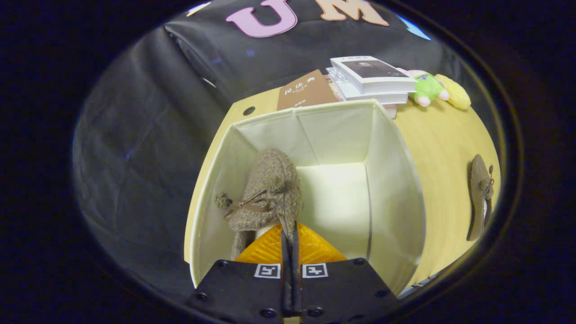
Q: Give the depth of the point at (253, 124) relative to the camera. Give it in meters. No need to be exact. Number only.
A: 0.20
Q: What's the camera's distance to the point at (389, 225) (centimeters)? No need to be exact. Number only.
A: 13
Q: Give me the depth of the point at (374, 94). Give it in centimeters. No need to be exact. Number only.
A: 25
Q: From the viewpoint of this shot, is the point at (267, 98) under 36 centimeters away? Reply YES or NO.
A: NO
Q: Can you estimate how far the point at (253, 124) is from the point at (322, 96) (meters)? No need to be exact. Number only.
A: 0.20
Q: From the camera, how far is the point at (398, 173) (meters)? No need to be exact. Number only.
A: 0.11
